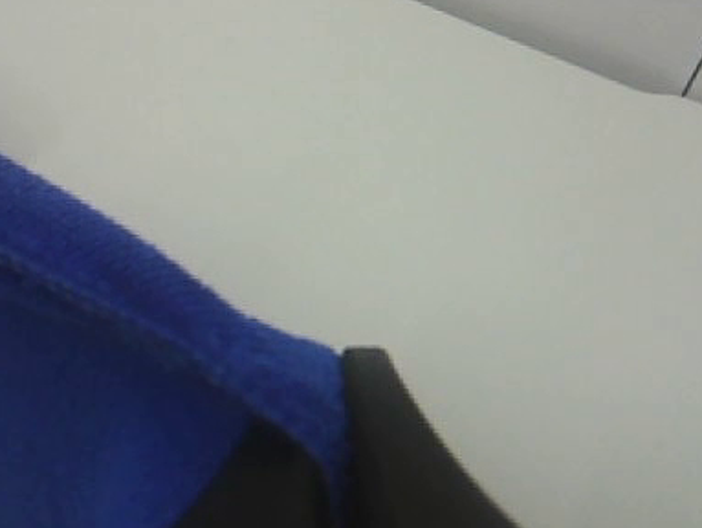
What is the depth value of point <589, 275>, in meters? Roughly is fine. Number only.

0.81

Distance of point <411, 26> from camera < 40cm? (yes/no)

No

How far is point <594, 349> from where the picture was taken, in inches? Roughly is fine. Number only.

30

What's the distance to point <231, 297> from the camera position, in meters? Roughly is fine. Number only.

0.73

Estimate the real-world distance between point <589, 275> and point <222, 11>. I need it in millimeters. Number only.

483

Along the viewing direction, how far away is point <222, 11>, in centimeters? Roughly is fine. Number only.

98

